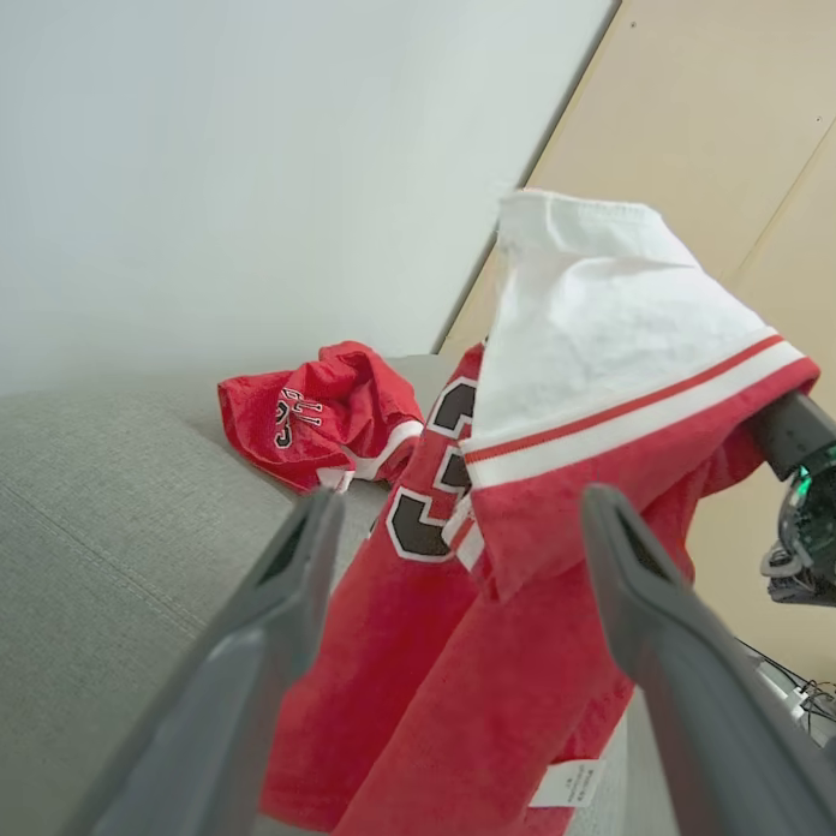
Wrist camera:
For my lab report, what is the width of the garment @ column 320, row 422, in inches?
roughly 5.7 in
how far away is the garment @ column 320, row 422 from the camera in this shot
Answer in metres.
It's roughly 0.453 m from the lens.
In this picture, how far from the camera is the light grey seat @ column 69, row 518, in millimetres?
Close to 356 mm.
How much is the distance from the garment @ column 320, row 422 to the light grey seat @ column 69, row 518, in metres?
Looks like 0.179 m.
